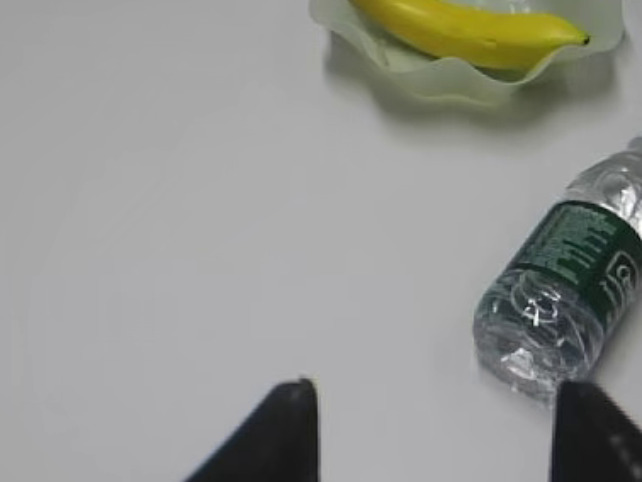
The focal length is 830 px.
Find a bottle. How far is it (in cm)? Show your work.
Pixel: (547, 314)
Opposite edges: (537, 227), (638, 286)
Size in pixels = √((638 - 537)² + (286 - 227)²) = 117 px
Physical size ≈ 5.6 cm
Distance from the camera = focal length · physical size / size in pixels = 830 · 5.6 / 117 = 39.7 cm
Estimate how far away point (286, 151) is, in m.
0.52
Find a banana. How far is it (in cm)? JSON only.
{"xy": [442, 28], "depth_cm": 55.3}
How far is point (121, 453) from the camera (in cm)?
38.5
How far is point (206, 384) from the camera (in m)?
0.41
